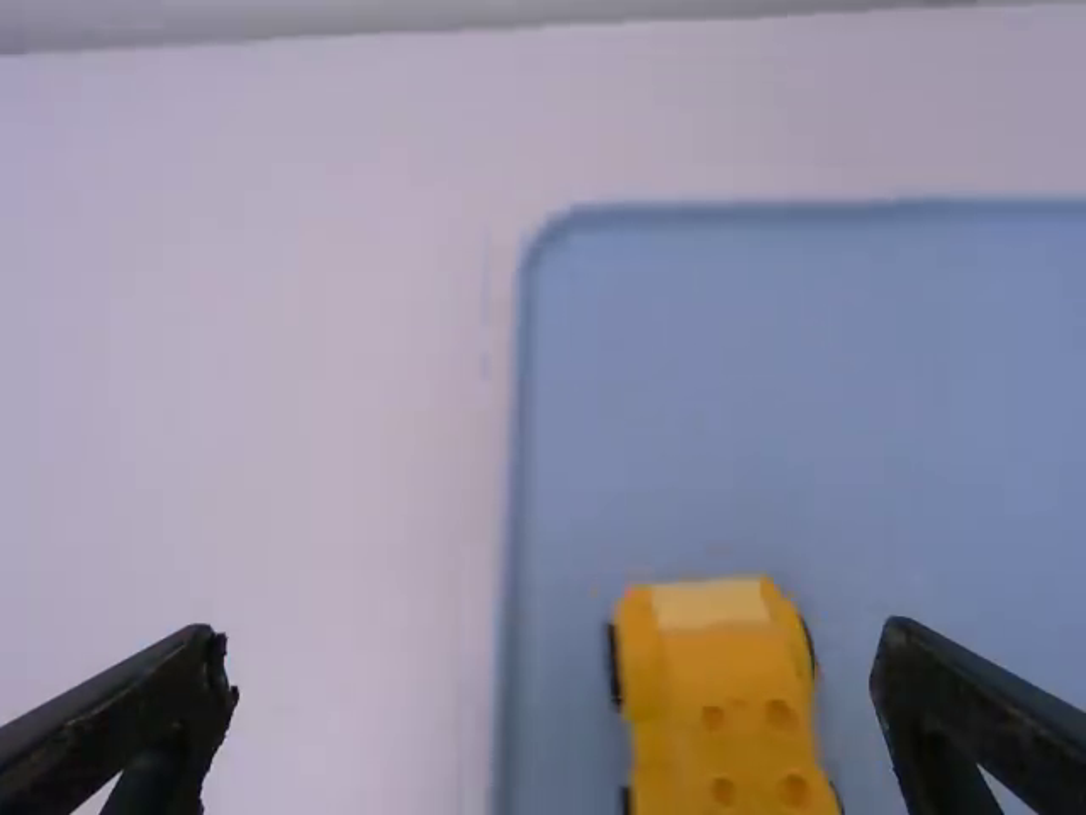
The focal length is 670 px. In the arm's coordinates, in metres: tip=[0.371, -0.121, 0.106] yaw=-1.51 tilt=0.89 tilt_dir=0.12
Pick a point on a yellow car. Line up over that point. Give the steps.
Yellow car: pixel (710, 657)
Going straight down, the gripper lands at: (580, 699)
Error right in the image: about 0.038 m
Error up in the image: about 0.009 m
Image right, in the arm's axes = (cos(yaw), sin(yaw)) = (cos(-1.51), sin(-1.51)) = (0.061, -0.998)
Image up, in the arm's axes = (-sin(yaw), cos(yaw)) = (0.998, 0.061)
Move = error right * image right + error up * image up = 0.038 * (0.061, -0.998) + 0.009 * (0.998, 0.061) = (0.011, -0.037) m
New position = tip + move = (0.371, -0.121) + (0.011, -0.037) = (0.382, -0.158) m
Distance to move = sqrt(0.011^2 + (-0.037)^2) = 0.039 m
Lined up to begin with (within 0.02 m)? 0.039 >= 0.02, so no
